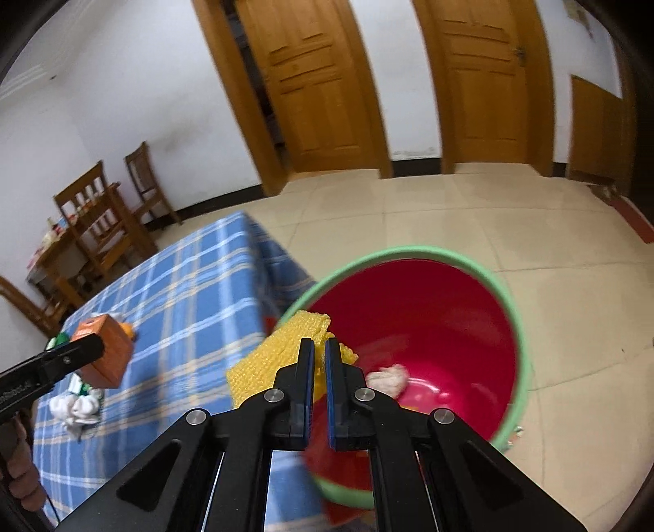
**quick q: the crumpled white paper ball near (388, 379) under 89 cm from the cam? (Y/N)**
Y.

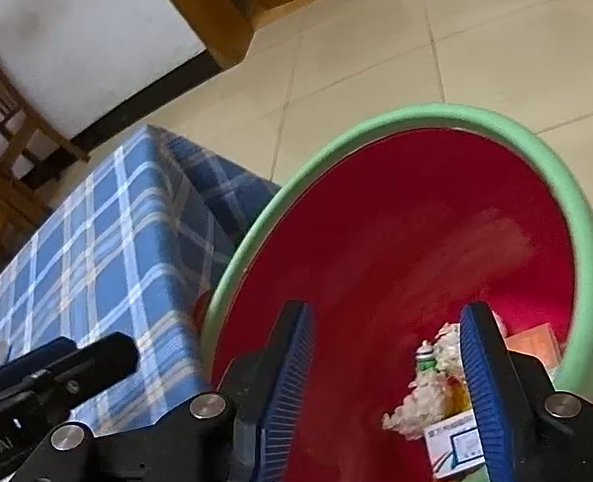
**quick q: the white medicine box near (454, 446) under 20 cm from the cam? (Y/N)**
N.

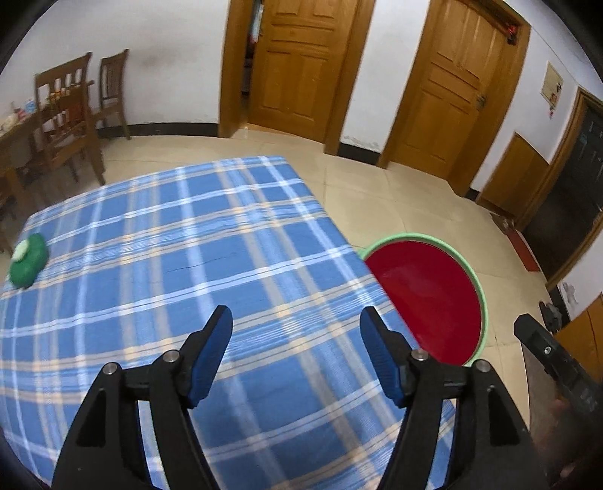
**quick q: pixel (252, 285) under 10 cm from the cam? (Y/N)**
N.

